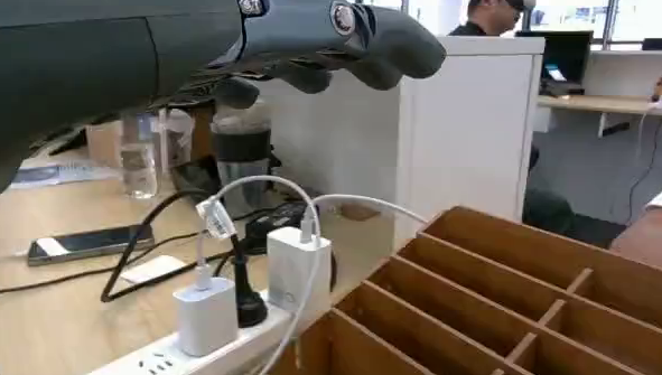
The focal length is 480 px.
Input: How far is the spot at pixel (661, 232) from me, looking through this camera?
A. 50 centimetres B. 83 centimetres C. 140 centimetres
Output: A. 50 centimetres
Input: Which is closer: the spot at pixel (653, 319), the spot at pixel (140, 134)?
A. the spot at pixel (140, 134) B. the spot at pixel (653, 319)
Output: B. the spot at pixel (653, 319)
Input: Could you estimate how far the spot at pixel (636, 287) is from the camera?
A. 43 centimetres B. 23 centimetres C. 151 centimetres D. 81 centimetres
Output: B. 23 centimetres
Input: Find the distance between the spot at pixel (202, 328) and the camera.
A. 33 centimetres B. 52 centimetres C. 134 centimetres D. 84 centimetres
Output: A. 33 centimetres
Input: How much distance lies between the spot at pixel (661, 232) and the spot at pixel (654, 374), point to point?
A. 17 centimetres B. 35 centimetres
Output: B. 35 centimetres
Input: Find the real distance, not the image one, between the spot at pixel (436, 326) and the spot at pixel (653, 319).
A. 10 centimetres B. 7 centimetres C. 5 centimetres D. 3 centimetres
Output: A. 10 centimetres
Input: Work out how far the spot at pixel (436, 326) is from the camera's viewpoint.
A. 25 centimetres B. 84 centimetres C. 37 centimetres D. 56 centimetres
Output: A. 25 centimetres
Input: Compute the depth of the spot at pixel (654, 374) in camera coordinates.
A. 10 centimetres B. 21 centimetres C. 43 centimetres D. 5 centimetres
Output: B. 21 centimetres
